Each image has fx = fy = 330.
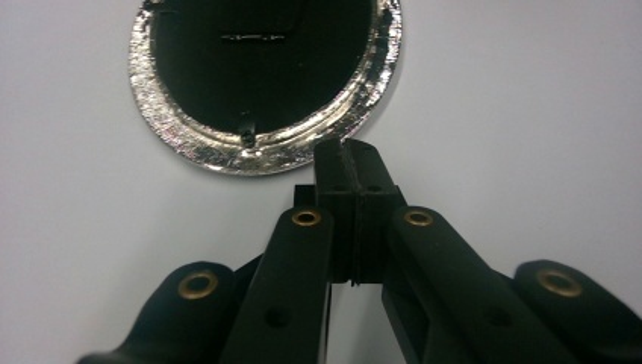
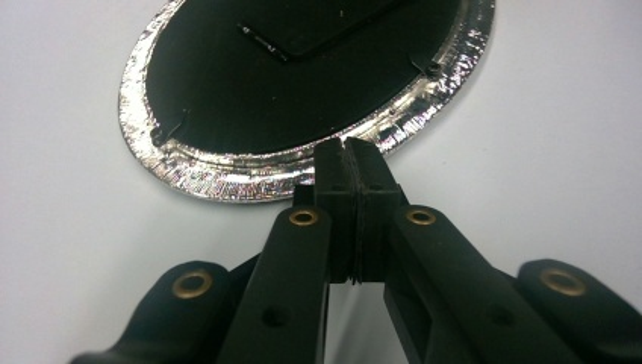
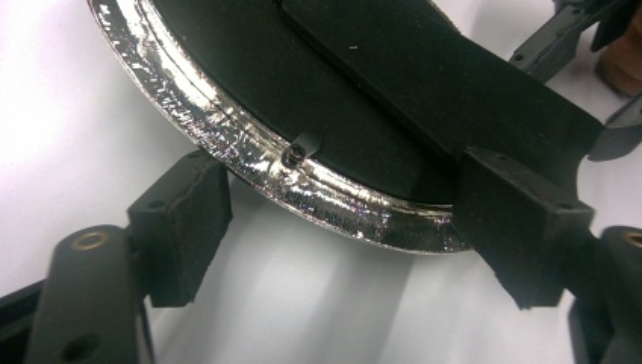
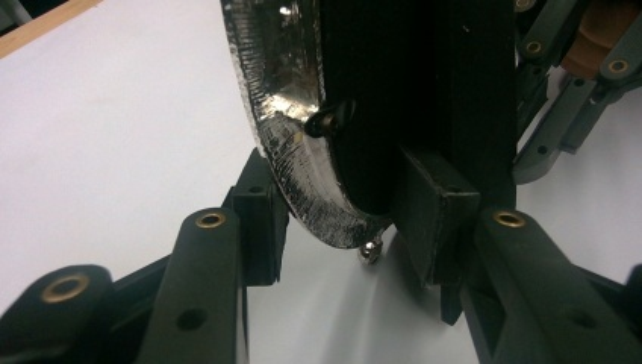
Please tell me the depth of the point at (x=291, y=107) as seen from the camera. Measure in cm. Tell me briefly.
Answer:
About 7.6 centimetres from the camera.
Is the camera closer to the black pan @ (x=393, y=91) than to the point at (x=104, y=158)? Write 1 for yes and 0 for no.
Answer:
1
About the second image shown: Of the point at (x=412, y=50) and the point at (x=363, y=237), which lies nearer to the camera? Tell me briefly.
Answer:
It's the point at (x=363, y=237).
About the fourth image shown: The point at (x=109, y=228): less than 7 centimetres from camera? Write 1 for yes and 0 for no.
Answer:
0
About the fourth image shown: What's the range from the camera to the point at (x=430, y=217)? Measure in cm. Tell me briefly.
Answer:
The point at (x=430, y=217) sits about 8.0 centimetres away.
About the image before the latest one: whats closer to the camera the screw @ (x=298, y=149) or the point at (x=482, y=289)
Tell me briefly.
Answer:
the screw @ (x=298, y=149)
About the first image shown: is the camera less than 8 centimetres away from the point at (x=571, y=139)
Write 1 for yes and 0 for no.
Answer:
0
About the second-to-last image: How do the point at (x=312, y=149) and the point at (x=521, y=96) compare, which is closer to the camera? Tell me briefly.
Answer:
I'd say the point at (x=312, y=149).
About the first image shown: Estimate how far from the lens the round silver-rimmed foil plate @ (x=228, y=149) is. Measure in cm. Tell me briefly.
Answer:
I'd estimate 12.9 centimetres.
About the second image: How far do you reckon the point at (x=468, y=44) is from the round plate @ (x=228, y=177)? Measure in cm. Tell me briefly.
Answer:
Somewhere around 10.8 centimetres.
